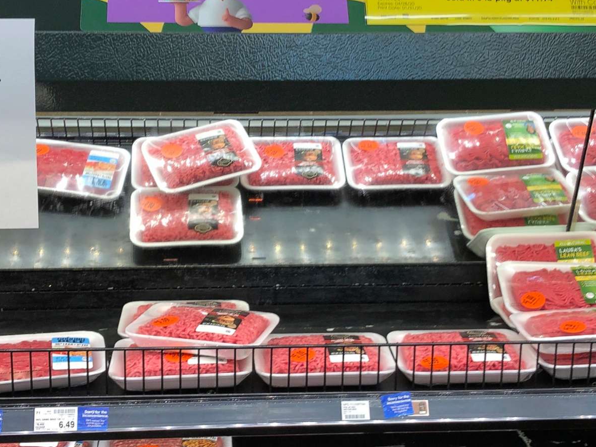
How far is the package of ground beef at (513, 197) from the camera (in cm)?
240.2
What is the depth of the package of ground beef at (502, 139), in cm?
248.0
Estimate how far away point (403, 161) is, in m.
2.463
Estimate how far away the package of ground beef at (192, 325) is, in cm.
200.4
